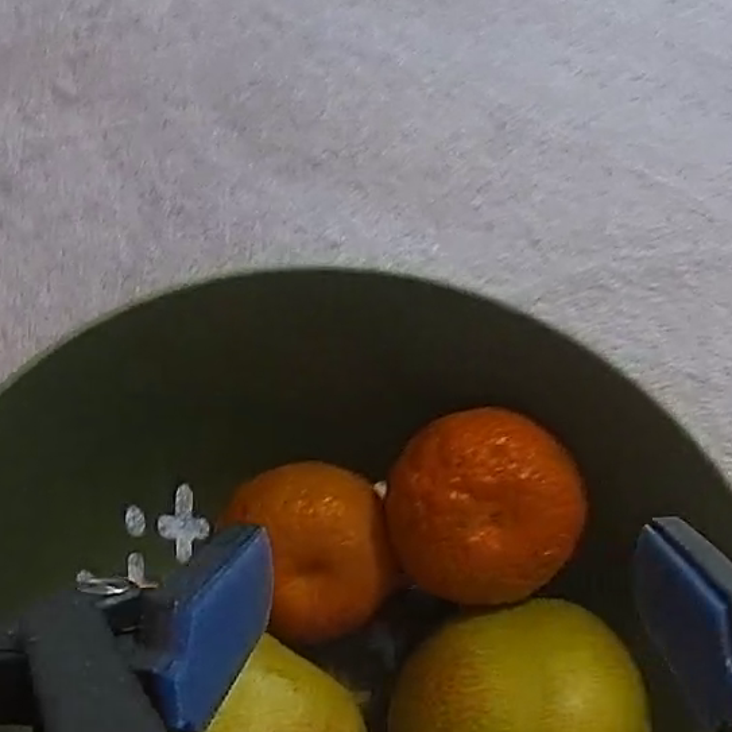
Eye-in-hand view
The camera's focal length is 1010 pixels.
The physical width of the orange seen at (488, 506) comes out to 46 mm.
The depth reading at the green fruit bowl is 223 mm.
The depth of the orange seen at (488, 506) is 221 mm.
